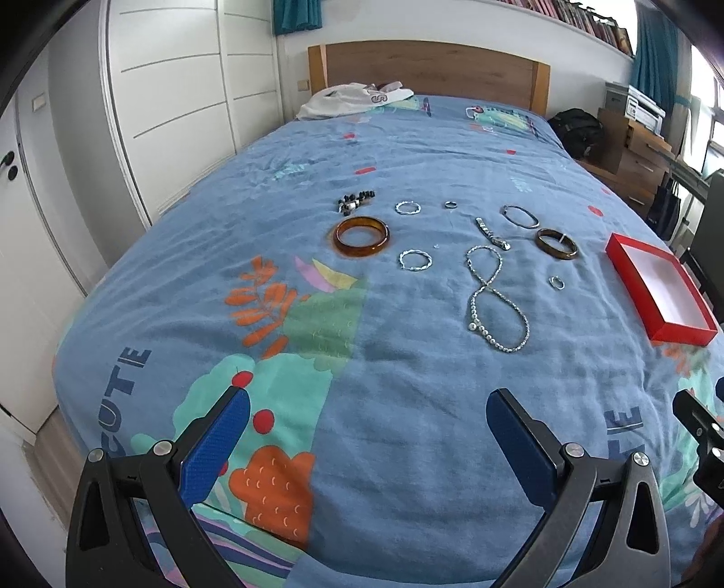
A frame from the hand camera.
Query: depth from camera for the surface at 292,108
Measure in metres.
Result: approx. 1.586 metres
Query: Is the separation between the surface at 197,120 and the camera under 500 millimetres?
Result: no
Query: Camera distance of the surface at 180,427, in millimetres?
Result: approx. 201 millimetres
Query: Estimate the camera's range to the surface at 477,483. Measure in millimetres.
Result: approx. 165 millimetres
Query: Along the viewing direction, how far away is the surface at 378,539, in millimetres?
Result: approx. 146 millimetres
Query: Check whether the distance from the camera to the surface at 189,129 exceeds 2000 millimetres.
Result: no
